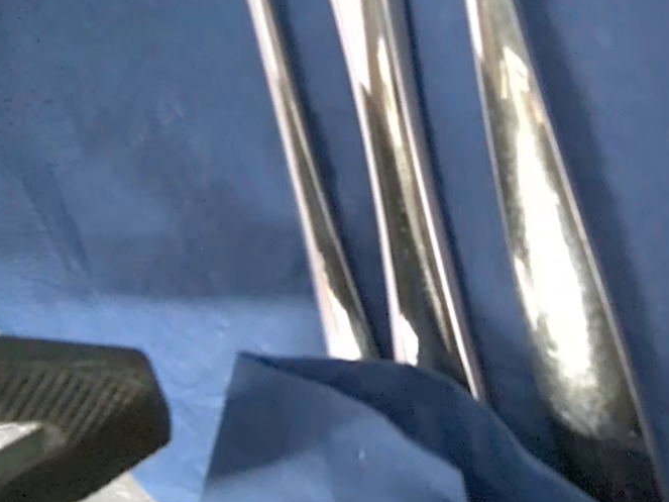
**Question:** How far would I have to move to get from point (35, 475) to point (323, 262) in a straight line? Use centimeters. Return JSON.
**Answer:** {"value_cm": 4.9}

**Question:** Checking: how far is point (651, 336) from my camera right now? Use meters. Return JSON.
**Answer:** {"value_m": 0.080}

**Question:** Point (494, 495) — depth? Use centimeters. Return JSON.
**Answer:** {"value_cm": 9.0}

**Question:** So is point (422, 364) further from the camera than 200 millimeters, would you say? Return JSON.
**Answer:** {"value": false}

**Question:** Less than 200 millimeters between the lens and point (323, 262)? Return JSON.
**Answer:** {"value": true}

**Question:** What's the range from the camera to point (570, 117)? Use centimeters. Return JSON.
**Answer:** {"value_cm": 7.9}

